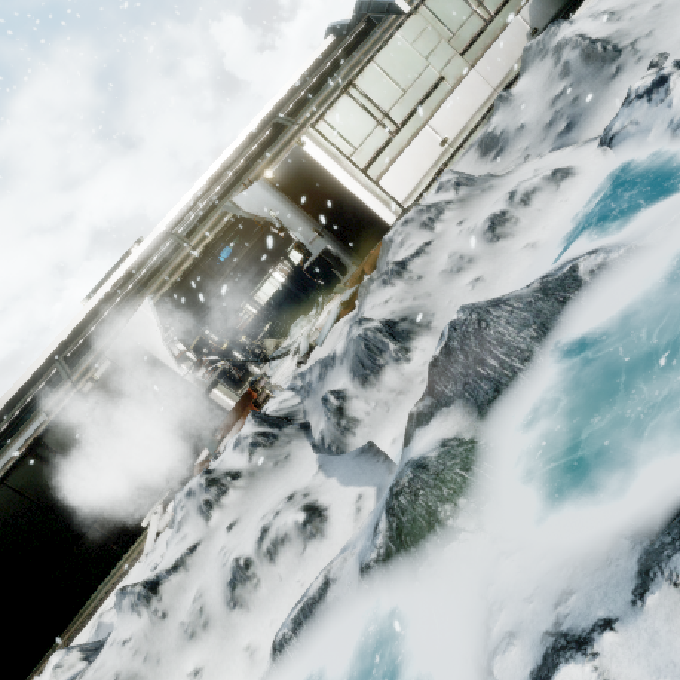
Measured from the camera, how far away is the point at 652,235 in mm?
3437

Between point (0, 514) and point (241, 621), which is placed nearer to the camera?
point (241, 621)

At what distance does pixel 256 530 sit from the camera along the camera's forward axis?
16.6 feet

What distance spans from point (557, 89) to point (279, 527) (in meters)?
7.41

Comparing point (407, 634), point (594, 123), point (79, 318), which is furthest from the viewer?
point (79, 318)

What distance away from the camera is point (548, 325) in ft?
12.0

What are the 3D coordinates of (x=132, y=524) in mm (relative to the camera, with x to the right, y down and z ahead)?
(-4026, 3624, 9734)

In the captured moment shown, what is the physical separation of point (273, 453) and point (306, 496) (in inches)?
49.3

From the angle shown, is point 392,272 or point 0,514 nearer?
point 392,272

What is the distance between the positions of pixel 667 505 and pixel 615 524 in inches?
12.2

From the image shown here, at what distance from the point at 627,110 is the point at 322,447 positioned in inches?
207

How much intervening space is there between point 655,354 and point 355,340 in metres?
3.21

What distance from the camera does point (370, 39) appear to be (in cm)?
1093

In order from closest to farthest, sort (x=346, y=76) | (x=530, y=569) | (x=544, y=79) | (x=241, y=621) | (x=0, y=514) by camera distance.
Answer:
(x=530, y=569), (x=241, y=621), (x=544, y=79), (x=0, y=514), (x=346, y=76)

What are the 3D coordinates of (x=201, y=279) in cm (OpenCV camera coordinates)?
(-461, -204, 1643)

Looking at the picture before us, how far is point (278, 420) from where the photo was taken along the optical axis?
6.56m

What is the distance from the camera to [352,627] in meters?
3.52

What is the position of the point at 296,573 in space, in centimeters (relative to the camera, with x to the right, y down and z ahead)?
(-39, 213, 441)

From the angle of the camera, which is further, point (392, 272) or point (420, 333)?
point (392, 272)

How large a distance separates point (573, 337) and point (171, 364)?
7.77 metres

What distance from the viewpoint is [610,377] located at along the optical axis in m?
3.15

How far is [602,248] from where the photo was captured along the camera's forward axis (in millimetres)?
3823

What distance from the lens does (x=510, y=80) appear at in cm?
1081
